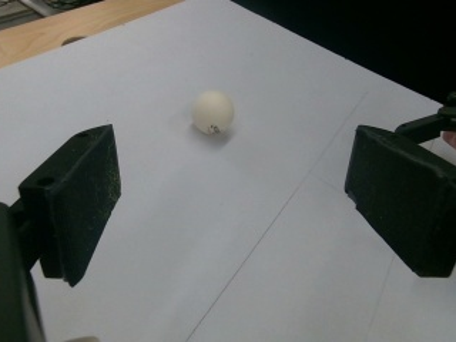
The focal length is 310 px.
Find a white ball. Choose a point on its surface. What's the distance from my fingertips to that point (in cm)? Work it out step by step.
Where the fingertips would meet: at (226, 157), depth ≈ 10.8 cm
White ball: at (213, 111), depth ≈ 27.0 cm
Forward = object depth − fingertip depth = 27.0 − 10.8 = 16.2 cm
Right of the fingertips ≈ -0.5 cm
Down from the fingertips ≈ -4.7 cm
Straight-line distance = √(forward² + right² + down²) = √(16.2² + (-0.5)² + (-4.7)²) = 16.9 cm
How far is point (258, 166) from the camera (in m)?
0.284
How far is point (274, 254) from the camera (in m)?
0.229
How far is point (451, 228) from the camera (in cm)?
7.3
